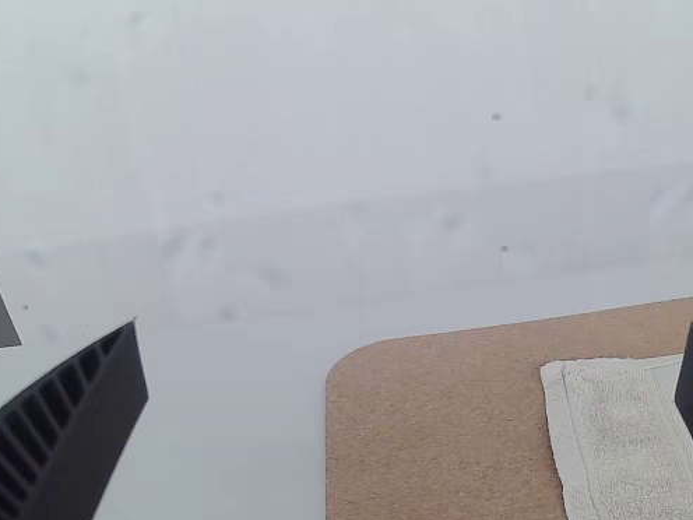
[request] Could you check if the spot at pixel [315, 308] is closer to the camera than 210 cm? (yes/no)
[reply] yes
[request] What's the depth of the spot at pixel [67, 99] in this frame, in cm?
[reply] The camera is 71.8 cm from the spot at pixel [67, 99].
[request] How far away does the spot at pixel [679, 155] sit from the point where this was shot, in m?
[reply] That's 0.751 m.
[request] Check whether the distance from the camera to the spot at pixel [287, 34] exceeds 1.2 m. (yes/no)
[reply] no
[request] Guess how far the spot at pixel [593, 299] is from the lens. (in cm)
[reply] 46.9 cm, roughly.
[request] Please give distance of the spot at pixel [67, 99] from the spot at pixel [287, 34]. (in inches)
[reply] Estimated: 9.3 in.
